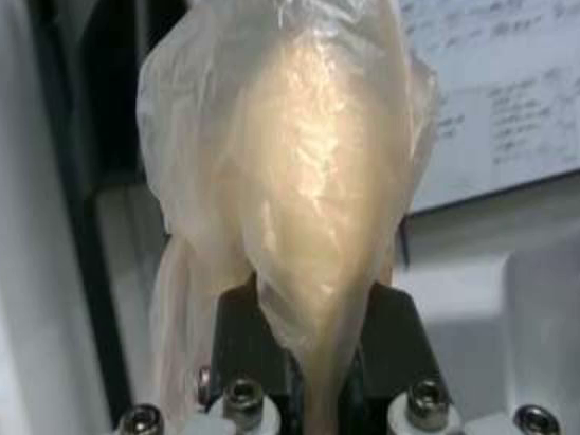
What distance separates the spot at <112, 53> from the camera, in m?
It's about 0.93 meters away.

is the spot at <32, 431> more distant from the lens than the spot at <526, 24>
no

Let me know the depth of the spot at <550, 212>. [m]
I'd estimate 2.57 meters.

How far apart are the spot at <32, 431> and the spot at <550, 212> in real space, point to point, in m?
About 2.48 meters, straight-line.

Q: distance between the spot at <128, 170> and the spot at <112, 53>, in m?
Best guess: 0.16 meters.

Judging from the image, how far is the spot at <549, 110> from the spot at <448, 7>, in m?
Straight line: 0.57 meters.

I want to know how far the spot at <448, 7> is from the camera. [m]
Its depth is about 2.33 meters.

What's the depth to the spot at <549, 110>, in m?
Approximately 2.36 meters.

